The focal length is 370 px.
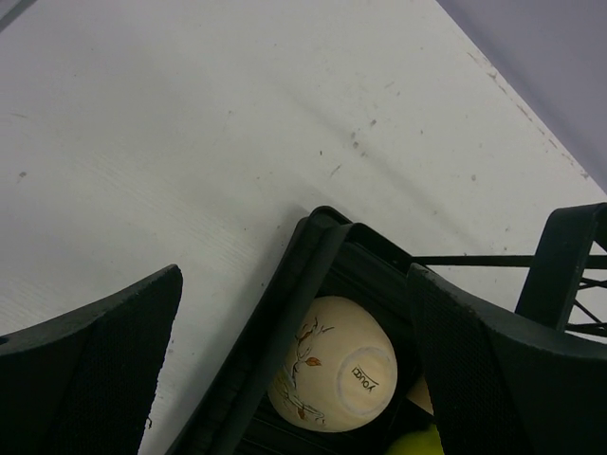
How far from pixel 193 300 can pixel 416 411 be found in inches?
10.51

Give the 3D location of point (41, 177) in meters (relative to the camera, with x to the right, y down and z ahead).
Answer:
(-0.221, -0.043, 0.301)

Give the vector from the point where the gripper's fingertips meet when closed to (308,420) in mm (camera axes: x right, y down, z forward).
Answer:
(7, 119, 129)

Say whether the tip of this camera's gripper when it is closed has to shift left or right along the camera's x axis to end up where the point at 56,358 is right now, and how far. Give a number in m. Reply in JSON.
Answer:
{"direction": "left", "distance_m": 0.044}

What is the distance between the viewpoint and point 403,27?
0.453 meters

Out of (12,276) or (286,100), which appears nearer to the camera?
(12,276)

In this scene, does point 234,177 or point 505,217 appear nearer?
point 234,177

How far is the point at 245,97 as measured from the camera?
0.371 meters

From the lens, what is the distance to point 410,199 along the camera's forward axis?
44.2cm

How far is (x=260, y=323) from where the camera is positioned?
333 millimetres

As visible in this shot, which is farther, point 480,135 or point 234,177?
point 480,135

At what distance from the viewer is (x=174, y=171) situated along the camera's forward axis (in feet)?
1.120

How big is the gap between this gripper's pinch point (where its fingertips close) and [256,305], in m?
0.225

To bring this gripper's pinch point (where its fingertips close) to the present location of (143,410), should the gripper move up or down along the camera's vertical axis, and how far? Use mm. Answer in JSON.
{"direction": "down", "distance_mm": 32}

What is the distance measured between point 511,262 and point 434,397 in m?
0.136

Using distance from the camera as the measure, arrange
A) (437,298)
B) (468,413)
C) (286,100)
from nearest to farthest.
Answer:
1. (468,413)
2. (437,298)
3. (286,100)

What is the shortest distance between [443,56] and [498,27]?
84 millimetres

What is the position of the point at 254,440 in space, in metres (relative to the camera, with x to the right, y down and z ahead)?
(-0.050, 0.190, 0.333)

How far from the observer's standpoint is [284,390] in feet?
0.927

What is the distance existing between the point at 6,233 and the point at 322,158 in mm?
289

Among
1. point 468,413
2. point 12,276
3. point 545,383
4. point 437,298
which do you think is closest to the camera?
point 545,383

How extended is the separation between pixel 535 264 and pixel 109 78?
13.95 inches

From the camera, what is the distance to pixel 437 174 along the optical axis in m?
0.461

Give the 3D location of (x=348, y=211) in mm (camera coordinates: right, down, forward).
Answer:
(43, -21, 410)

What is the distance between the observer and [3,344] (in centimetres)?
7.7

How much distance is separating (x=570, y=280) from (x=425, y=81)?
0.395 metres

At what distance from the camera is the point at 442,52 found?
0.475 meters
